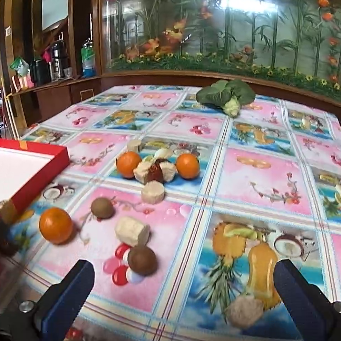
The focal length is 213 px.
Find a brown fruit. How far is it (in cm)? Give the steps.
Location: (141, 259)
Edges: (138, 244), (146, 276)
Size in the image = √((146 - 138)² + (276 - 244)²) = 33 px
Physical size ≈ 2.6 cm
Distance = focal length × physical size / size in the image = 213 × 2.6 / 33 = 16.8 cm
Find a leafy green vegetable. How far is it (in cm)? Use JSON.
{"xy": [226, 95], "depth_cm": 43.8}
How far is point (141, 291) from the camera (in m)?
0.154
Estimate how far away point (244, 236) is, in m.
0.200
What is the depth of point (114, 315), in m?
0.136
